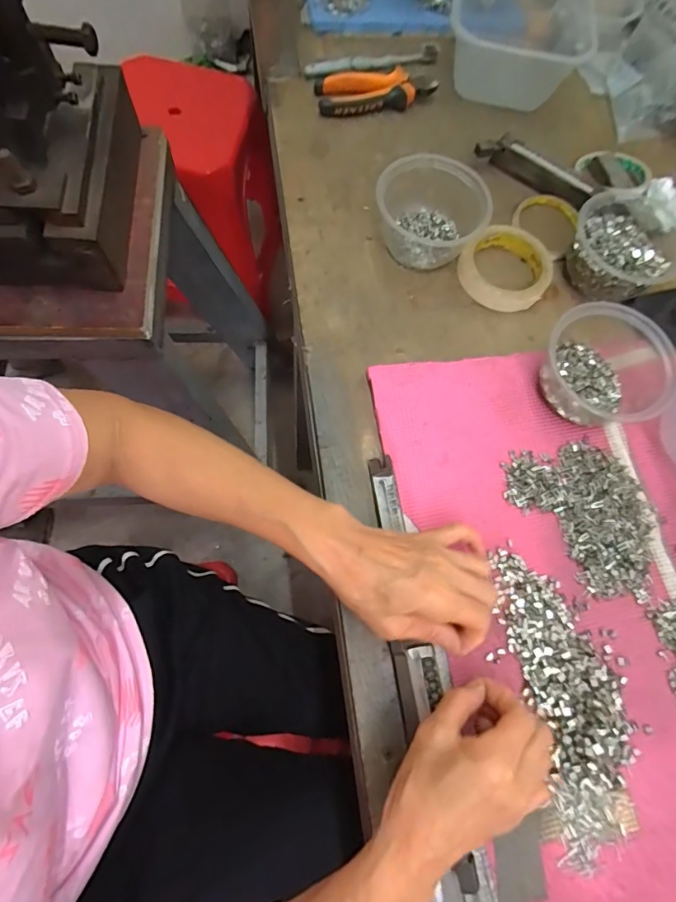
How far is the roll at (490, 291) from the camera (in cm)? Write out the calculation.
Opposite edges: (456, 268), (553, 268)
Real span parallel to the image plane: about 10.5 cm
Span in pixels = 553 - 456 = 97 px
Focal length: about 460 px
Distance from the camera = focal length * real span / span in pixels = 460 * 10.5 / 97 = 49.8 cm
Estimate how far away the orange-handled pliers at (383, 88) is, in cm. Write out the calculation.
Opposite edges: (315, 95), (437, 81)
Real span parallel to the image plane: about 15.0 cm
Span in pixels = sqrt((437 - 315)^2 + (95 - 81)^2) = 123 px
Distance from the camera = focal length * real span / span in pixels = 460 * 15.0 / 123 = 56.1 cm
